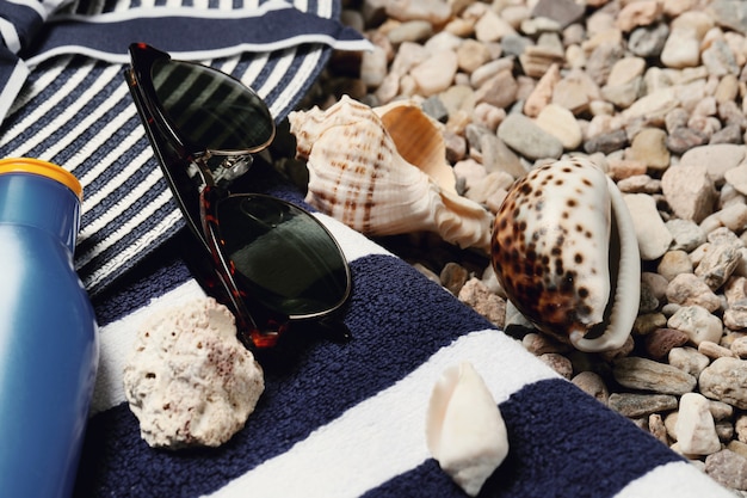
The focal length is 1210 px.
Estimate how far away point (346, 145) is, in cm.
50.7
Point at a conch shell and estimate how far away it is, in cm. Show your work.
Position in the image: (384, 172)
Endpoints: (289, 117), (489, 234)
Apparent size = √((489 - 289)² + (234 - 117)²) = 232 px
Real size ≈ 9.9 cm
Distance from the camera = focal length × real size / apparent size = 1210 × 9.9 / 232 = 51.6 cm
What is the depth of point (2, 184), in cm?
44.3
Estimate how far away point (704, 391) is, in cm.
48.2
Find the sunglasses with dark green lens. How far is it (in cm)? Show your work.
Position in the image: (226, 222)
Endpoints: (140, 43), (335, 334)
Apparent size = √((335 - 140)² + (334 - 43)²) = 350 px
Real size ≈ 13.9 cm
Distance from the camera = focal length × real size / apparent size = 1210 × 13.9 / 350 = 48.1 cm
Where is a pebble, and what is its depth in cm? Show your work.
Position in the image: (652, 376)
Endpoints: (613, 368), (695, 385)
Apparent size = √((695 - 613)² + (385 - 368)²) = 84 px
Real size ≈ 3.3 cm
Distance from the camera = focal length × real size / apparent size = 1210 × 3.3 / 84 = 47.5 cm
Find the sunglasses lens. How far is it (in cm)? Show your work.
Position in the image: (282, 254)
Endpoints: (220, 201), (339, 305)
Apparent size = √((339 - 220)² + (305 - 201)²) = 158 px
Real size ≈ 6.1 cm
Distance from the camera = focal length × real size / apparent size = 1210 × 6.1 / 158 = 46.7 cm
